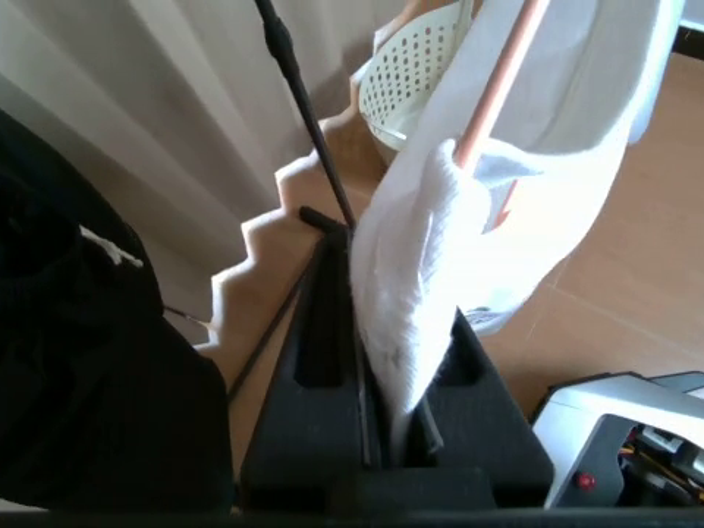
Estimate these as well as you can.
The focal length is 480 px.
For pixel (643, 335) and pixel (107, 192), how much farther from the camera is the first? ~24.2 centimetres
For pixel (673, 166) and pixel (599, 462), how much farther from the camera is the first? ~37.1 centimetres
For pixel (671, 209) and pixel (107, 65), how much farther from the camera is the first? ~45.3 centimetres
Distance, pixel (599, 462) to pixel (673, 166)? ~82.1 centimetres
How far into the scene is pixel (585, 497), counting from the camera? ~89.4 centimetres
